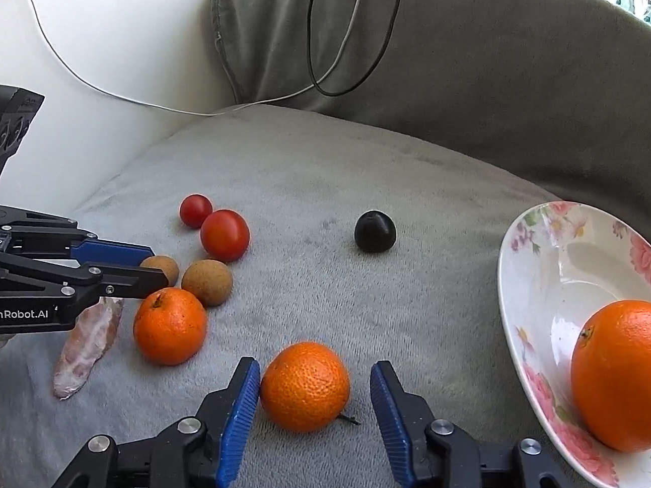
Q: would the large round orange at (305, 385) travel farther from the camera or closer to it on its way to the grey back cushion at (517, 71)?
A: Farther.
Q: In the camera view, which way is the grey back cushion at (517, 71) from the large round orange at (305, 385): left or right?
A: Right.
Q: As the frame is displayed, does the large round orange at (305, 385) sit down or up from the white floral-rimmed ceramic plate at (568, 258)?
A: Down.
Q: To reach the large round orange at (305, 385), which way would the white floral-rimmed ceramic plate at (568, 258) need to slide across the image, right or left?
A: Left.
